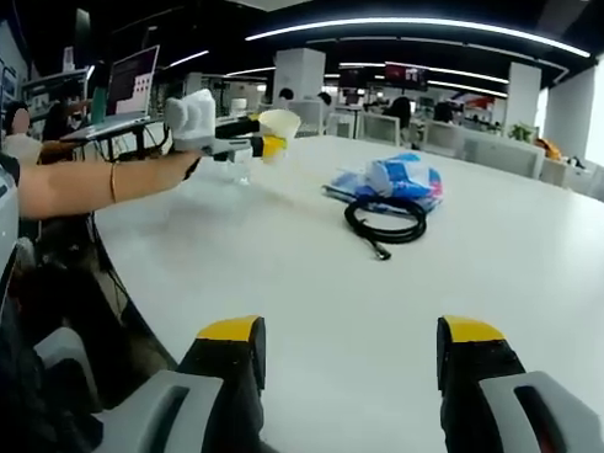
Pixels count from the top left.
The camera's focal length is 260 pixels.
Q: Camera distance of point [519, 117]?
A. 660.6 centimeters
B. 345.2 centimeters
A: B
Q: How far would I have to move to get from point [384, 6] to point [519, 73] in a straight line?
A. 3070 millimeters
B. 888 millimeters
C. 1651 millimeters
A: A
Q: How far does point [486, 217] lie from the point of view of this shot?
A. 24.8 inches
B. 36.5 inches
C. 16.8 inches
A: C
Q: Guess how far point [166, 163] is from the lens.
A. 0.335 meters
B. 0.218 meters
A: A
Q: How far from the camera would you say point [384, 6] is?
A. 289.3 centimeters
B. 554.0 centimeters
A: A
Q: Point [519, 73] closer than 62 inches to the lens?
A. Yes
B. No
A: B
